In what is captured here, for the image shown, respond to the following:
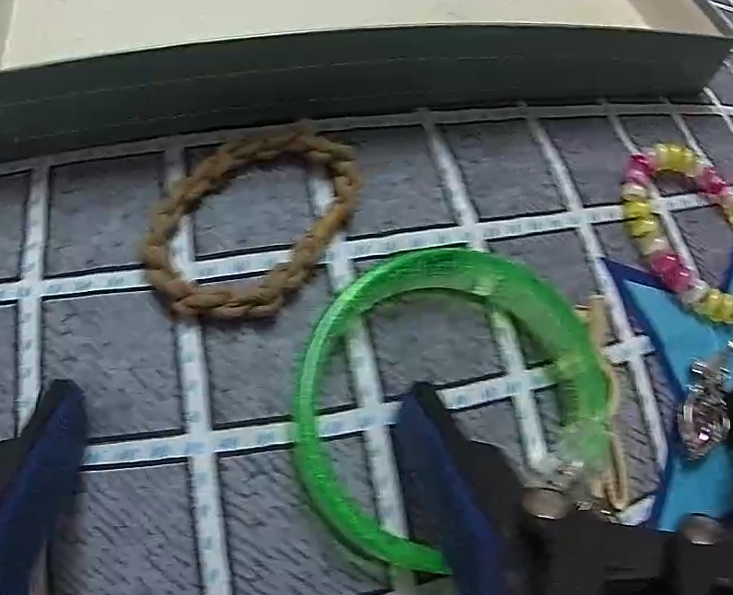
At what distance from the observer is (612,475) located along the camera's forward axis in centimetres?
13.4

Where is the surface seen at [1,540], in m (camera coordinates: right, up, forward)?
(-0.050, -0.037, 0.064)

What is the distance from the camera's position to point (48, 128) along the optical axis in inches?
5.21

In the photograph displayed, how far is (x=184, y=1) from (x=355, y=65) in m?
0.080

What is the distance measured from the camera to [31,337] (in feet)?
0.393

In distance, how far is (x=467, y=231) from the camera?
15.7 centimetres

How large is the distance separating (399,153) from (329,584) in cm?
11.8

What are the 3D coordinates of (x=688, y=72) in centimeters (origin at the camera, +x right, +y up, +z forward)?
(13.9, 8.6, 19.5)

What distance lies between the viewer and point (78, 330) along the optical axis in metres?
0.123

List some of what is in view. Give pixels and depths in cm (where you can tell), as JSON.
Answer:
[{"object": "pink-and-yellow bead bracelet", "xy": [696, 239]}, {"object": "green bangle", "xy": [447, 396]}, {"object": "green tray", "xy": [328, 83], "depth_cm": 15.1}, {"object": "braided brown bracelet", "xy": [250, 235]}]

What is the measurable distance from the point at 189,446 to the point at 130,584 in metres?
0.034

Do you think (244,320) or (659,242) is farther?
(659,242)

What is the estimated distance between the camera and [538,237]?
0.162 metres

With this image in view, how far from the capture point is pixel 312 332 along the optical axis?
136 mm

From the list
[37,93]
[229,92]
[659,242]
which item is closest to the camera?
[37,93]

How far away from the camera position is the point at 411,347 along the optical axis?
0.139 metres

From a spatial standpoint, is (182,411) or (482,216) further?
(482,216)

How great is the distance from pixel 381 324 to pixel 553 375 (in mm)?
48
